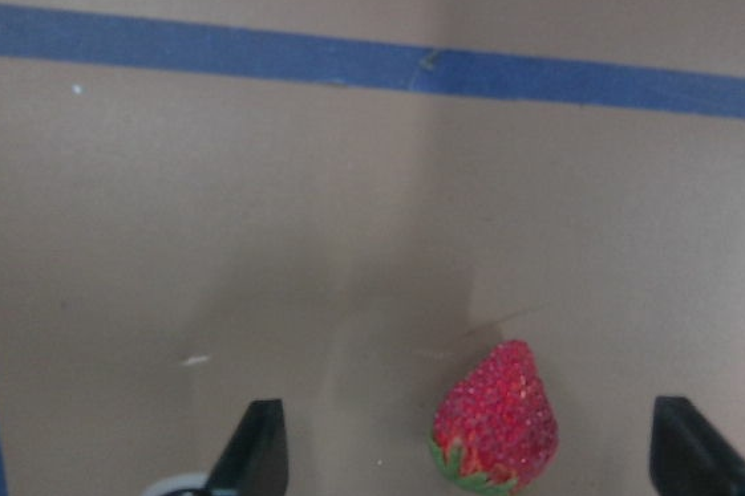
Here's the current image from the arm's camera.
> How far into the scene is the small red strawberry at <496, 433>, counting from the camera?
Somewhere near 15cm.
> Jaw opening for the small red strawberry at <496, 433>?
roughly 3cm
